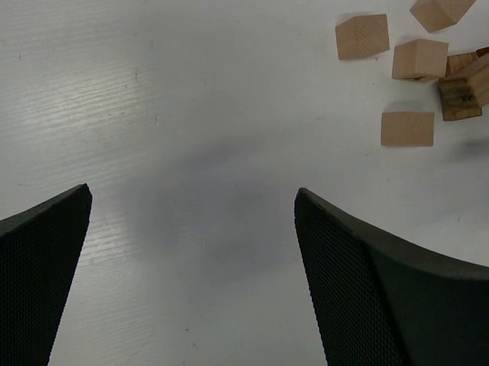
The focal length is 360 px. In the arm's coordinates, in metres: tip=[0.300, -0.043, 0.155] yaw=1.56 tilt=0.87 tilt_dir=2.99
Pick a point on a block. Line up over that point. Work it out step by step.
Block: at (446, 1)
Spot straight below the gripper: (170, 168)
Offset right in the picture ≈ 0.231 m
Offset up in the picture ≈ 0.144 m
Picture right, in the arm's axes = (cos(yaw), sin(yaw)) = (cos(1.56), sin(1.56)) = (0.011, 1.000)
Picture up, in the arm's axes = (-sin(yaw), cos(yaw)) = (-1.000, 0.011)
Move = offset right × picture right + offset up × picture up = 0.231 × (0.011, 1.000) + 0.144 × (-1.000, 0.011) = (-0.141, 0.233) m
New position = tip + move = (0.300, -0.043) + (-0.141, 0.233) = (0.159, 0.190) m
Distance to move = √((-0.141)² + 0.233²) = 0.272 m
Lined up before the move (within 0.02 m)? 0.272 ≥ 0.02, so no
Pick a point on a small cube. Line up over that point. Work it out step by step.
Small cube: at (420, 58)
Spot straight below the gripper: (170, 168)
Offset right in the picture ≈ 0.209 m
Offset up in the picture ≈ 0.095 m
Picture right, in the arm's axes = (cos(yaw), sin(yaw)) = (cos(1.56), sin(1.56)) = (0.011, 1.000)
Picture up, in the arm's axes = (-sin(yaw), cos(yaw)) = (-1.000, 0.011)
Move = offset right × picture right + offset up × picture up = 0.209 × (0.011, 1.000) + 0.095 × (-1.000, 0.011) = (-0.093, 0.210) m
New position = tip + move = (0.300, -0.043) + (-0.093, 0.210) = (0.207, 0.167) m
Distance to move = √((-0.093)² + 0.210²) = 0.230 m
Lined up before the move (within 0.02 m)? 0.230 ≥ 0.02, so no
